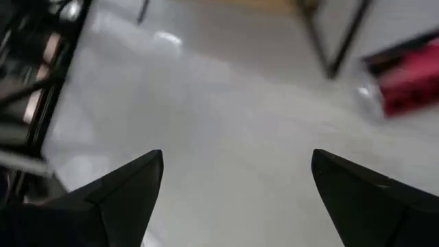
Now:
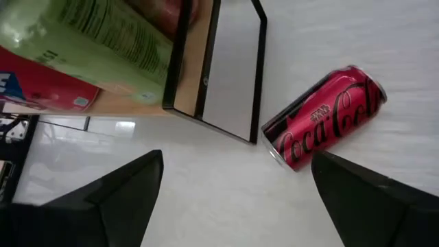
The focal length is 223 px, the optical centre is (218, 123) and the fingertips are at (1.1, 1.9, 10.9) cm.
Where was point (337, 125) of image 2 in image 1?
out of view
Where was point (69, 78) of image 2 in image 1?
out of view
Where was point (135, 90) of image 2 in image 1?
out of view
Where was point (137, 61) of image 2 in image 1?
out of view
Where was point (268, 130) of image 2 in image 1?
[377, 62]
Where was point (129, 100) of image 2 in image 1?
out of view
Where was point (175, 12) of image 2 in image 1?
out of view
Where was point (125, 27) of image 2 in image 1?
out of view
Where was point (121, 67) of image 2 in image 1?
out of view
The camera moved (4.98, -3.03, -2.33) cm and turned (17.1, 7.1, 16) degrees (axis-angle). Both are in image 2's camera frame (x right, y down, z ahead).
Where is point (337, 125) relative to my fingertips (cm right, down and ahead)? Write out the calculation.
In image 1: out of view, so can't triangulate
Estimated depth ≈ 22.1 cm
Right of the camera = (x - centre x) × depth / focal length = (337 - 218) × 22.1 / 223 = 11.8 cm
Down from the camera = (y - centre y) × depth / focal length = (125 - 123) × 22.1 / 223 = 0.2 cm
From the fingertips = (right, down, depth) - fingertips = (11.8, 0.2, 22.1) - (1.1, 1.9, 10.9) = (10.7, -1.7, 11.2) cm
Between the fingers? no
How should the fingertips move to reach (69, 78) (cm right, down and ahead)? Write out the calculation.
In image 1: out of view, so can't triangulate
Estimated depth ≈ 22.9 cm
Right of the camera ≈ -15.5 cm
Down from the camera ≈ -4.7 cm
From the fingertips = (right, down, depth) - fingertips = (-15.5, -4.7, 22.9) - (1.1, 1.9, 10.9) = (-16.6, -6.6, 12.0) cm
Between the fingers? no
